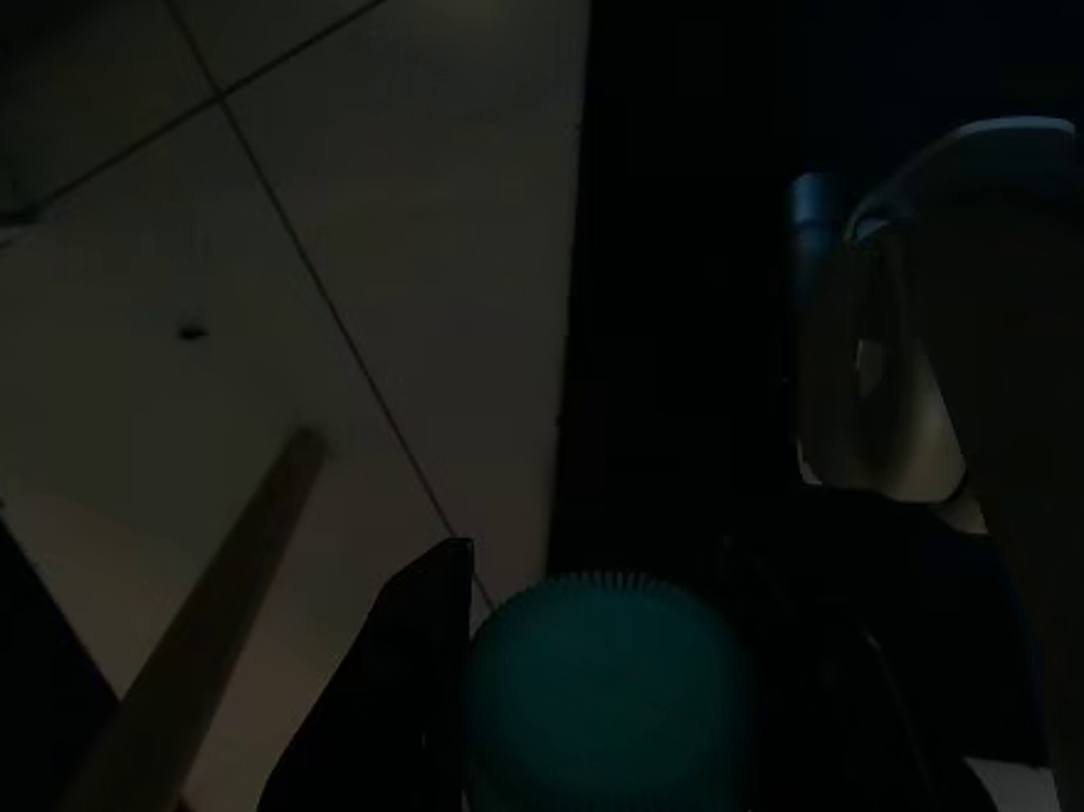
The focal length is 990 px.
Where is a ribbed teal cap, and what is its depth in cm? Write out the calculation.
Location: (606, 682)
Opposite edges: (467, 744), (749, 744)
Apparent size = 749 − 467 = 282 px
Real size ≈ 2.4 cm
Depth = focal length × real size ÷ apparent size = 990 × 2.4 ÷ 282 = 8.4 cm
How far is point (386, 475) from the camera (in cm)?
64.8
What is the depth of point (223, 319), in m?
0.627
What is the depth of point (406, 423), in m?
0.637
